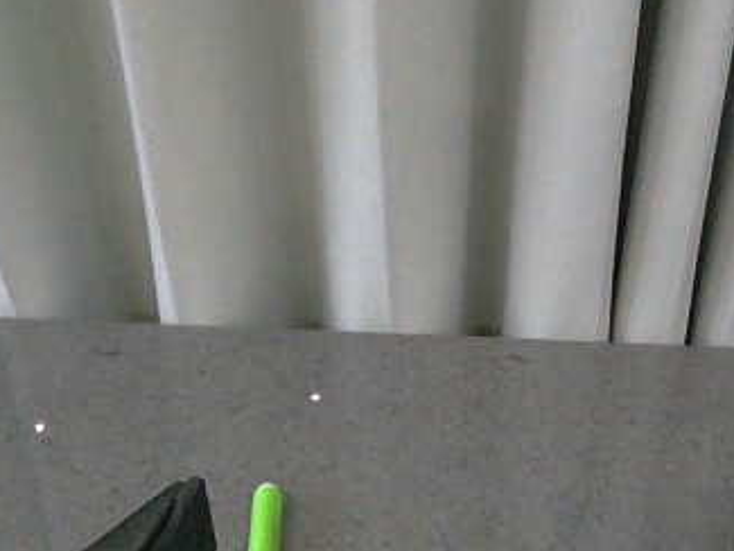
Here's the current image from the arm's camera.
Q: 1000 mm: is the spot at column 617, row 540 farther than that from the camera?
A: nope
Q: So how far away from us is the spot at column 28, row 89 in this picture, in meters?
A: 0.616 m
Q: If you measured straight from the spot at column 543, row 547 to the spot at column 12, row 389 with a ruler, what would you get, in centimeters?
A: 36.0 cm
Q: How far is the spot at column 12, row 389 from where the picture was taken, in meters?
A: 0.614 m
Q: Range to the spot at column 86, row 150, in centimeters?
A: 65.4 cm
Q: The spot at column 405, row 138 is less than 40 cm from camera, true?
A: nope
